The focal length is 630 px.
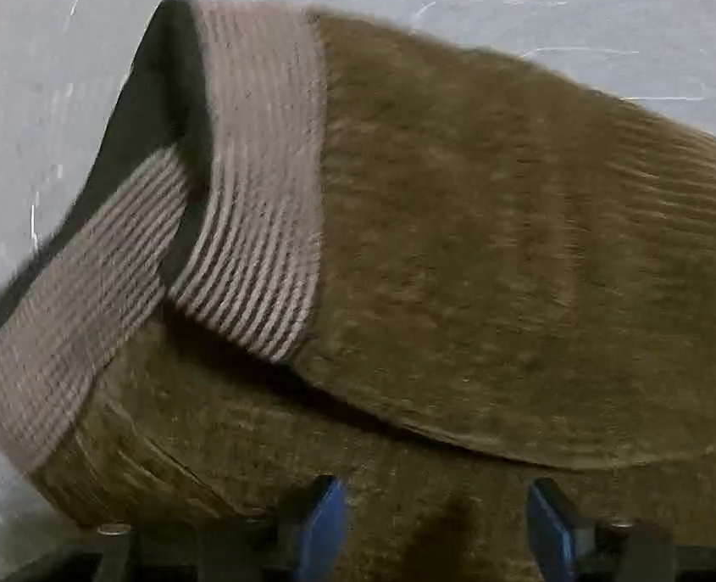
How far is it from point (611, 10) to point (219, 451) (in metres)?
0.309

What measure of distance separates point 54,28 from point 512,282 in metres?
0.211

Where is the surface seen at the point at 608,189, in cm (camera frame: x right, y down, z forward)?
(6.6, -2.8, 16.0)

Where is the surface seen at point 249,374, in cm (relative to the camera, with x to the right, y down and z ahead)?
(-2.6, 1.9, 14.9)

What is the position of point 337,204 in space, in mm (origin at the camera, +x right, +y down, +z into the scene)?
(-5, -20, 147)

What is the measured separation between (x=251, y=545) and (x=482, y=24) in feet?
0.864

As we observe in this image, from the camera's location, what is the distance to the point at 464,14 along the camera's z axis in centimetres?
28.1

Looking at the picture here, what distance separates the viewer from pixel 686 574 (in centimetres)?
8.1

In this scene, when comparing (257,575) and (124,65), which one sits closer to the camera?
(257,575)

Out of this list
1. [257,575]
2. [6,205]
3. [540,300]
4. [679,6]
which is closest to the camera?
[257,575]

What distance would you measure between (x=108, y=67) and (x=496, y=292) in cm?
17.8

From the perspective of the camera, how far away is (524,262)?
0.152 m

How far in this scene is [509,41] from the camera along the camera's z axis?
283 millimetres

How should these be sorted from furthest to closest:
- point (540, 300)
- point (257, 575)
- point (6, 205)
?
point (6, 205), point (540, 300), point (257, 575)

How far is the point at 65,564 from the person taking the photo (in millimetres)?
85

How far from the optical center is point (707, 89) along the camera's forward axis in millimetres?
318

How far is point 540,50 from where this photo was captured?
0.287 metres

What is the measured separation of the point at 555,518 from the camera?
0.104 meters

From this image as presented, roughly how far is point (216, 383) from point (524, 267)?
3.10 inches

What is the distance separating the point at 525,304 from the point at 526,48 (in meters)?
0.183

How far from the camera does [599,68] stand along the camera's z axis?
0.295 meters
